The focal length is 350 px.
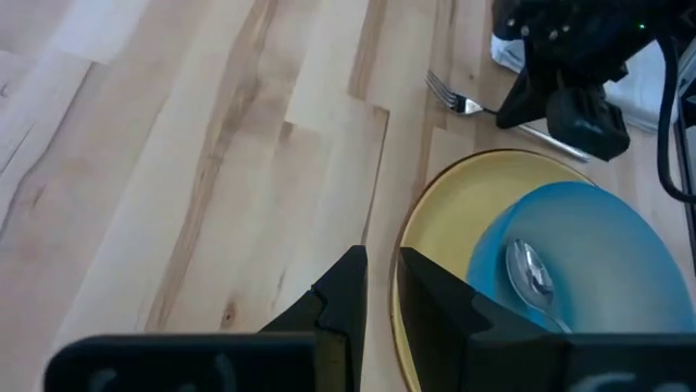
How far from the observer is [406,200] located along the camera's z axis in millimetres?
309

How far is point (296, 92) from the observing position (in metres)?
0.32

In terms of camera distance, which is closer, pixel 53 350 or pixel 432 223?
pixel 53 350

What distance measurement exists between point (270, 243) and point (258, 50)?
17.9 cm

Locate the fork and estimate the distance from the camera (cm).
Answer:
(457, 100), 36.2 cm

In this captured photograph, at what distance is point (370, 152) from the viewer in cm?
31.5

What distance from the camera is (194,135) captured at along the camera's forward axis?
0.913 ft

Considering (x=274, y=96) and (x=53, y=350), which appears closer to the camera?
(x=53, y=350)

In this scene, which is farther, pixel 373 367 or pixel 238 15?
pixel 238 15

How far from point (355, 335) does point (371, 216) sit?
231 millimetres

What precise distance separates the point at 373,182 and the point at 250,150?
0.349 ft

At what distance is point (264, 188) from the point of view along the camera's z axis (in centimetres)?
28.0

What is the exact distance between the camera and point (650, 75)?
1.511 feet

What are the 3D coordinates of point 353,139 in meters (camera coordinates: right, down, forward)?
(0.003, -0.054, 0.315)

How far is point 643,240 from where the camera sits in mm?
283

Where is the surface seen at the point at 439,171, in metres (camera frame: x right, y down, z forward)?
(0.083, -0.027, 0.328)

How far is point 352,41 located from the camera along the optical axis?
1.175 ft

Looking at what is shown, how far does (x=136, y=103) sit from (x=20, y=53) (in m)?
0.09
